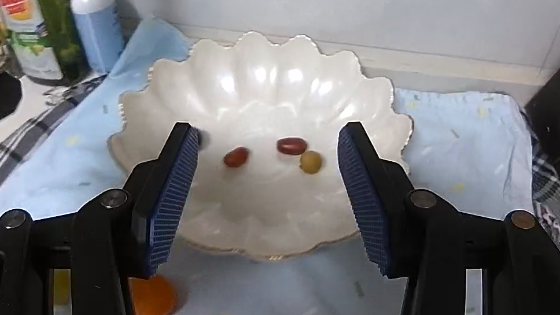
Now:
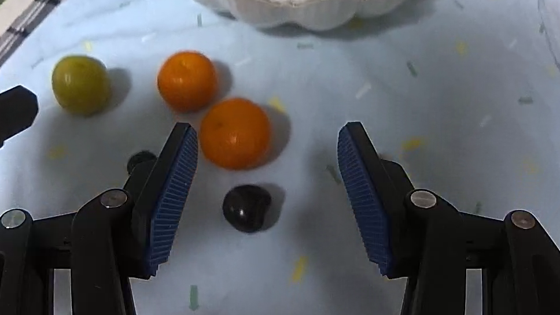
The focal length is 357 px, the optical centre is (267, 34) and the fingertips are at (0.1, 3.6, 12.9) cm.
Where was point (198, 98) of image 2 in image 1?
[156, 310]
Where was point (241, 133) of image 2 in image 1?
out of view
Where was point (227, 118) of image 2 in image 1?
out of view
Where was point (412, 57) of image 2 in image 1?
[360, 276]
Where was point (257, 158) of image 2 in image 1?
out of view
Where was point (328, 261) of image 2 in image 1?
out of view
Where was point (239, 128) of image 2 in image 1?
out of view
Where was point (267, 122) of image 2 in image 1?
out of view
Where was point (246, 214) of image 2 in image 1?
out of view
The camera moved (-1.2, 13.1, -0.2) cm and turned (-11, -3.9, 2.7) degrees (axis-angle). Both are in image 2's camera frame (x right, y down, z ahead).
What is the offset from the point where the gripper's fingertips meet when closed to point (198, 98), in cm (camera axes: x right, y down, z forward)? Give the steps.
Same point in image 1: (156, 310)
Lens distortion: too large to triangulate
Depth by eye ~ 24.4 cm
Right of the camera ~ -4.8 cm
Down from the camera ~ 4.5 cm
From the fingertips = (right, down, depth) - fingertips = (-4.8, 4.5, 24.4) - (0.1, 3.6, 12.9) = (-4.9, 0.9, 11.5) cm
Is that point where the fingertips would close? no
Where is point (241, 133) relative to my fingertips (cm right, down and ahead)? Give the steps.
Same point in image 1: out of view, so can't triangulate
Depth by eye ~ 20.2 cm
Right of the camera ~ -1.5 cm
Down from the camera ~ 5.8 cm
From the fingertips = (right, down, depth) - fingertips = (-1.5, 5.8, 20.2) - (0.1, 3.6, 12.9) = (-1.6, 2.2, 7.3) cm
Is that point where the fingertips would close? no
